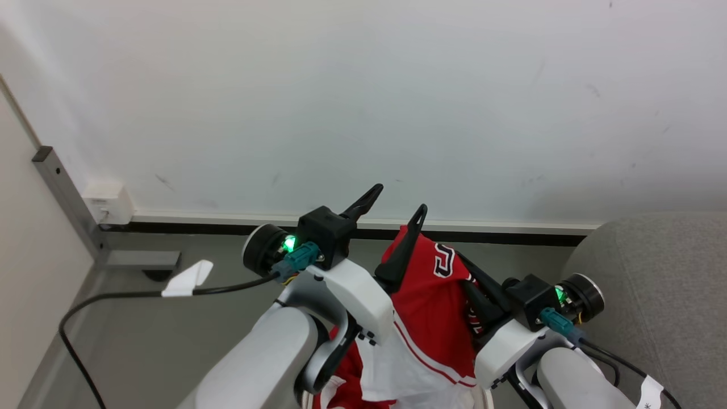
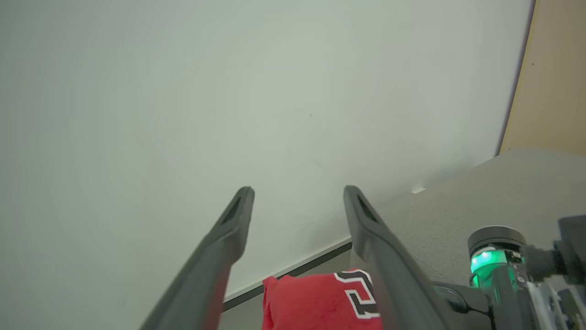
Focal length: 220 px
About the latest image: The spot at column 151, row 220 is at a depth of 556 millimetres.
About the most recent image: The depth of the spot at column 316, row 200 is 789 millimetres.
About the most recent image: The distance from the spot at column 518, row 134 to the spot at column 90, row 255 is 1906 millimetres.
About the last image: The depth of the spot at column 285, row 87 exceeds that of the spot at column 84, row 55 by 206 millimetres.
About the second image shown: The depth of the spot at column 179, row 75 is 486 millimetres.
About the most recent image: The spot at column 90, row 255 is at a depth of 514 millimetres.
